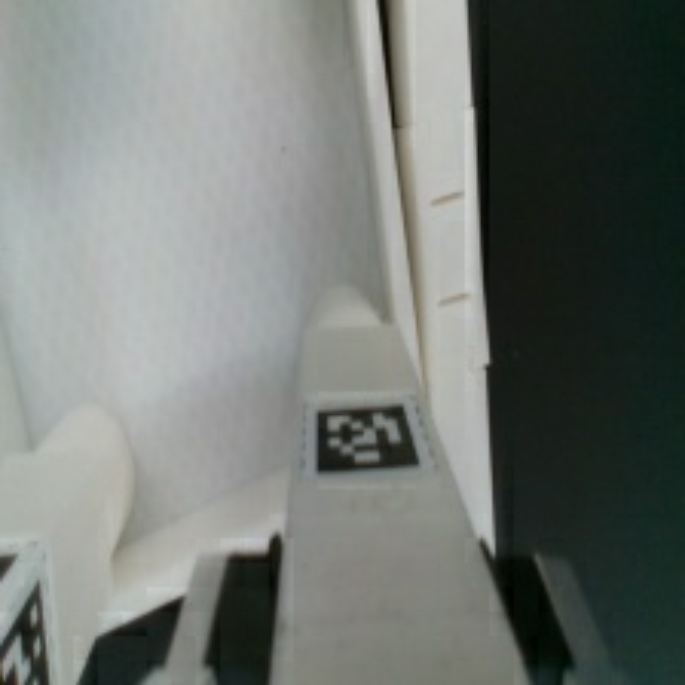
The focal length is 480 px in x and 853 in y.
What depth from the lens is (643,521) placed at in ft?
0.719

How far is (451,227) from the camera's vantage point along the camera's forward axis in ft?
0.537

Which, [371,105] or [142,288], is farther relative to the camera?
[142,288]

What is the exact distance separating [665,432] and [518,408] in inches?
2.71

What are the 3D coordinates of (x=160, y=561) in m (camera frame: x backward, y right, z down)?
(-0.180, -0.069, 0.047)

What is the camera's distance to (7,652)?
4.31 inches

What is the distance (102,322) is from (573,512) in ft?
0.659

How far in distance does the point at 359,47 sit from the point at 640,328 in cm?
14.1

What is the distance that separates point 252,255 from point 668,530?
19.9cm

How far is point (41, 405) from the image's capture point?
184mm

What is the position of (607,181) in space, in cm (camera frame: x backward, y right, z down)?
(-19.9, 10.6, -3.6)

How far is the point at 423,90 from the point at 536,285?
0.252ft

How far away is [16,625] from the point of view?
113 millimetres

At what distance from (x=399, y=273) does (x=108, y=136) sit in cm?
10.8

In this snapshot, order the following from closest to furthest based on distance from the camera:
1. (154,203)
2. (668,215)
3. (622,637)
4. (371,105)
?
(371,105), (154,203), (668,215), (622,637)

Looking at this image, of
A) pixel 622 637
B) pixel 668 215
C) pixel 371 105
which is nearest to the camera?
pixel 371 105

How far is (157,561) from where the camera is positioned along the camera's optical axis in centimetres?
18.1

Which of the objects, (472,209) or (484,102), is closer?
(472,209)

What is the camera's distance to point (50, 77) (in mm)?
171

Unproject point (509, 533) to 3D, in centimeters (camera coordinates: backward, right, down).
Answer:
(-21.3, 7.1, 4.9)

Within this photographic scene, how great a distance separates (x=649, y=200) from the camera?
202 millimetres

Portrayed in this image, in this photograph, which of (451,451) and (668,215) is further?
(668,215)

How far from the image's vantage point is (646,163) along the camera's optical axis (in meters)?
0.200
